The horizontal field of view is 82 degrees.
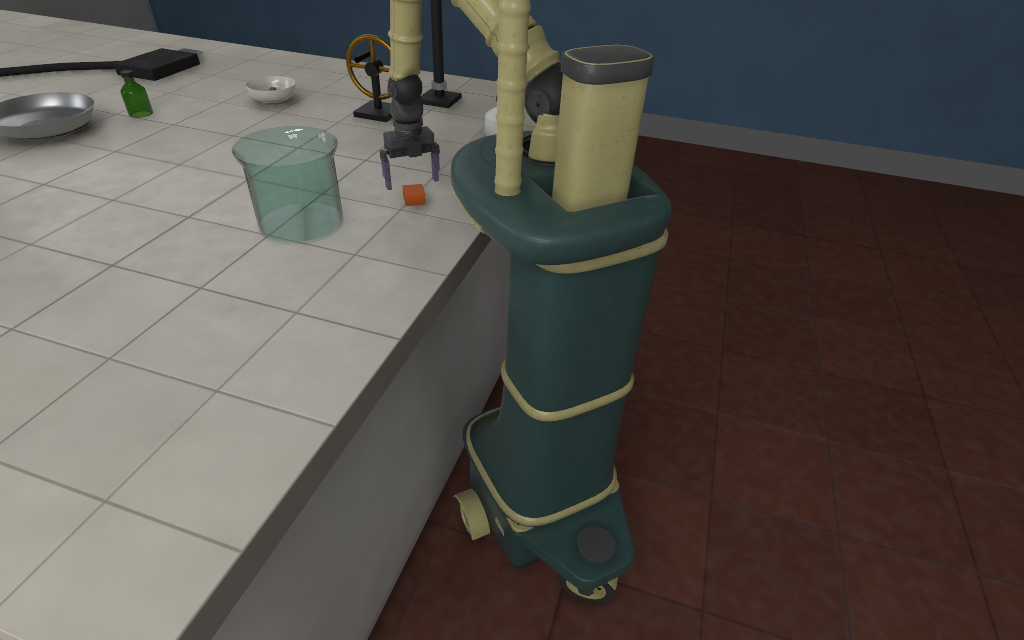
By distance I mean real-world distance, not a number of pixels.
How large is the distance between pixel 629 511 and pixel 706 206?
2.184 metres

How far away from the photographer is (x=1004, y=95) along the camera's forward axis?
12.640 feet

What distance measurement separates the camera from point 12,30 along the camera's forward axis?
2553mm

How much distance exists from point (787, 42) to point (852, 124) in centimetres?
76.3

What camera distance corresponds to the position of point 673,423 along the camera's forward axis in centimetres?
213.6

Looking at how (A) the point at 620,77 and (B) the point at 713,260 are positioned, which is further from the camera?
(B) the point at 713,260

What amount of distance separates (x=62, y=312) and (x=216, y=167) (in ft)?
2.091

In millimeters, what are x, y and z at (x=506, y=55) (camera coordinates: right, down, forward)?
(-8, -395, 884)

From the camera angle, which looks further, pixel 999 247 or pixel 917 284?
pixel 999 247

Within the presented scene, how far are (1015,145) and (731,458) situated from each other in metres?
3.694

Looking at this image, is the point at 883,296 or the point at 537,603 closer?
the point at 537,603

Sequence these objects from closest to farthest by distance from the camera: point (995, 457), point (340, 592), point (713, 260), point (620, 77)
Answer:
point (620, 77) → point (340, 592) → point (995, 457) → point (713, 260)

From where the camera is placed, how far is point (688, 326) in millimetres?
2576

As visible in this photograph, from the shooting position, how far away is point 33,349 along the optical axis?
3.358 ft

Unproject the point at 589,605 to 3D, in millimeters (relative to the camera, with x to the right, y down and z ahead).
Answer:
(211, 778, 1612)

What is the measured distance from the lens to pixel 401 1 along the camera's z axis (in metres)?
1.168

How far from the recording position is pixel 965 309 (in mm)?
2754

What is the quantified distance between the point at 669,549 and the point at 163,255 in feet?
5.052

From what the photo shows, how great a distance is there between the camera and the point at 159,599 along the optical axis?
2.301 feet

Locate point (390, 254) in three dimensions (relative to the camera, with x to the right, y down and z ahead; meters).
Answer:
(-0.267, -0.144, 1.300)

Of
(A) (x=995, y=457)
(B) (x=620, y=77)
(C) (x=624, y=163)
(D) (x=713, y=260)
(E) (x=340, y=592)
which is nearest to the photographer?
(B) (x=620, y=77)

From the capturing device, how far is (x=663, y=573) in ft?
5.551

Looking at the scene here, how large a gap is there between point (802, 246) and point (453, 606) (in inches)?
101.44
